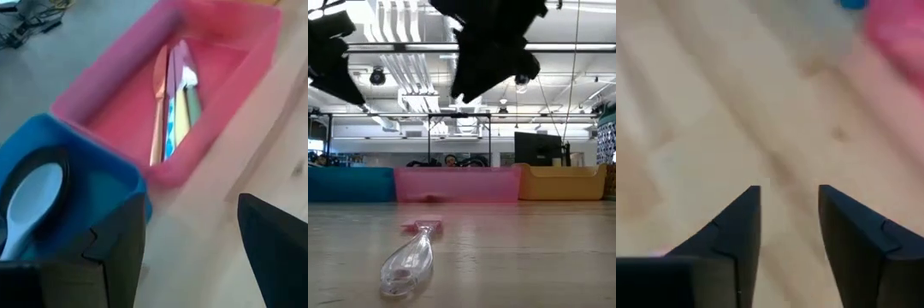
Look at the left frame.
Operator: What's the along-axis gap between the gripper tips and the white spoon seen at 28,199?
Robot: Around 16.9 cm.
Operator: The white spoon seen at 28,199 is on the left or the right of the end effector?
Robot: Left.
